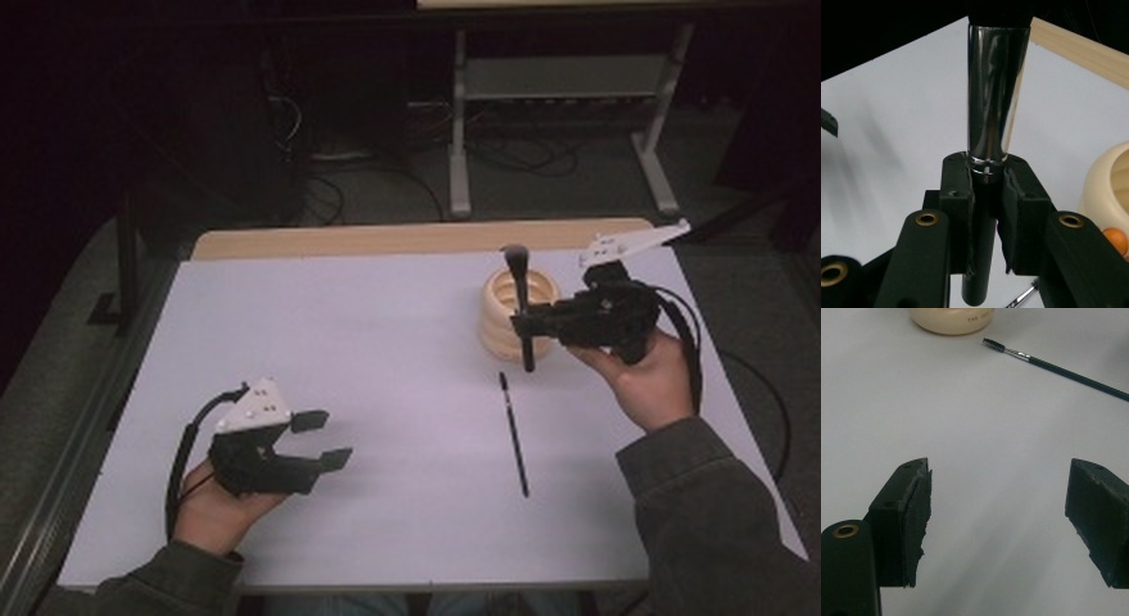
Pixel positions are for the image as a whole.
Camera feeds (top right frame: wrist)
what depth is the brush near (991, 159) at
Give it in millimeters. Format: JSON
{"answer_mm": 92}
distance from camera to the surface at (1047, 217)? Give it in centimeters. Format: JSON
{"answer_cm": 7.4}
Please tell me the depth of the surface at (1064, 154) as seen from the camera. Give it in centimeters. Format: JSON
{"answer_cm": 32.4}
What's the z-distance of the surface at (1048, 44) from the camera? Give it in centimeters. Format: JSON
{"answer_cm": 52.0}
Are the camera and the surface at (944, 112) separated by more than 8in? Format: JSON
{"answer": true}
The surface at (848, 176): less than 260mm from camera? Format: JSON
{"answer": false}
